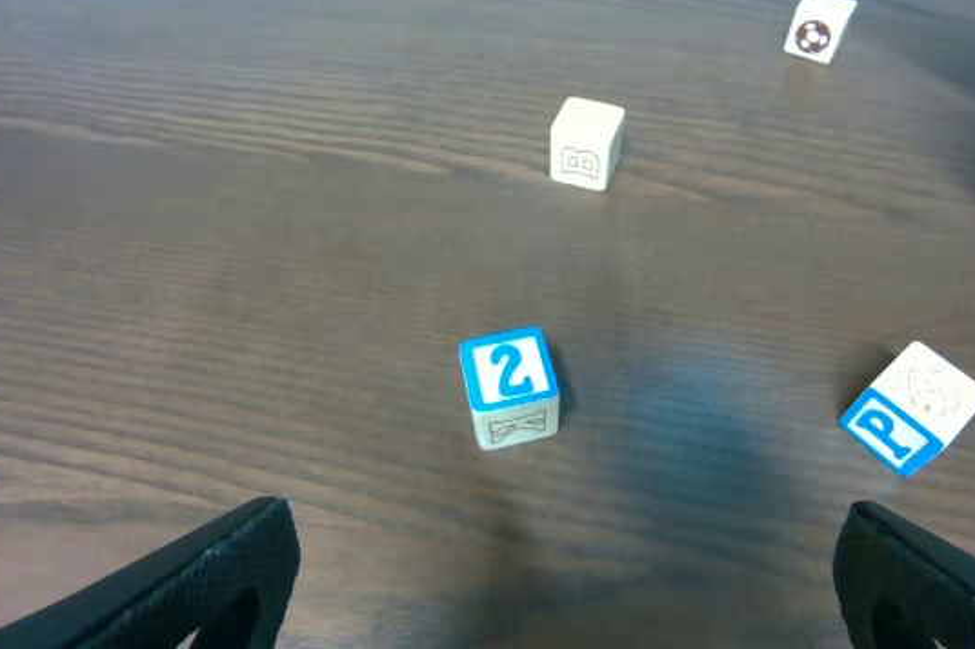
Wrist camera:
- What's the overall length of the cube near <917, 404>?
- 4.1 cm
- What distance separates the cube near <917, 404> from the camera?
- 19.9 cm
